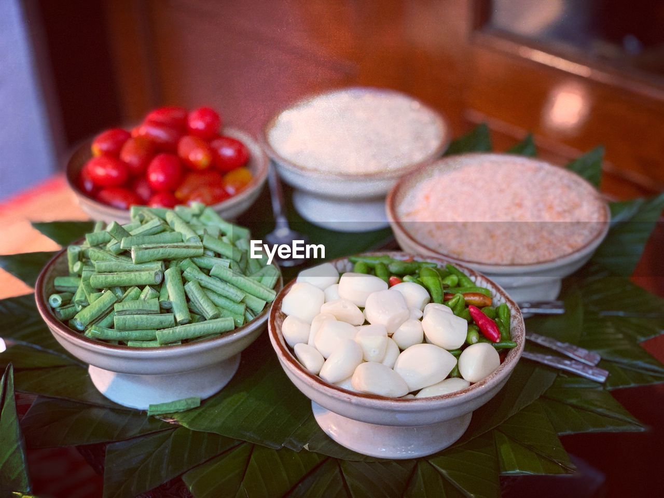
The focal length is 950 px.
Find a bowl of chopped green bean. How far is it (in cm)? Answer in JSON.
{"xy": [158, 303], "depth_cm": 50.6}
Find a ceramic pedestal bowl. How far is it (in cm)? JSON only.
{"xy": [396, 414], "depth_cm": 45.8}
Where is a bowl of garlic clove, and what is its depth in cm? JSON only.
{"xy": [386, 359], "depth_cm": 48.0}
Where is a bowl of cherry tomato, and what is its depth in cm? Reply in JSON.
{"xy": [168, 166], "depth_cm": 64.6}
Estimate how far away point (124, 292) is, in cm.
51.8
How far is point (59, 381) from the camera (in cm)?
55.4
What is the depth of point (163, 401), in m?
0.533
